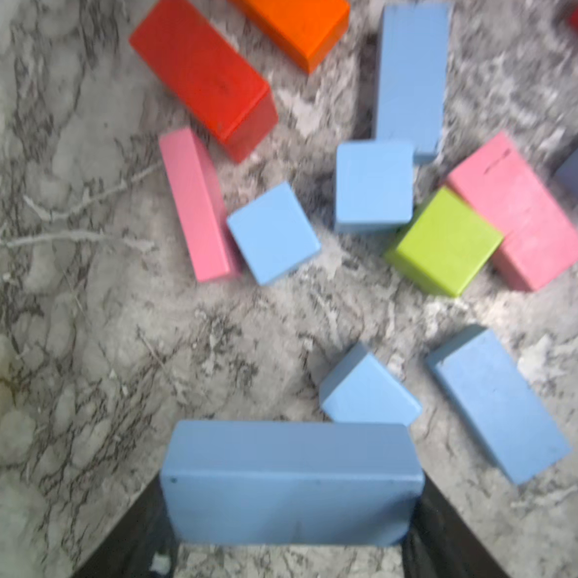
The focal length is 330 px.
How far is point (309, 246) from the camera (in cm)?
13.2
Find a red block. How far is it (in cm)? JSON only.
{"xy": [185, 51], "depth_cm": 13.3}
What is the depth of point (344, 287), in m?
0.159
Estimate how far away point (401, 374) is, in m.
0.157
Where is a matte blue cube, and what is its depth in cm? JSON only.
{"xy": [474, 369], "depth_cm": 13.9}
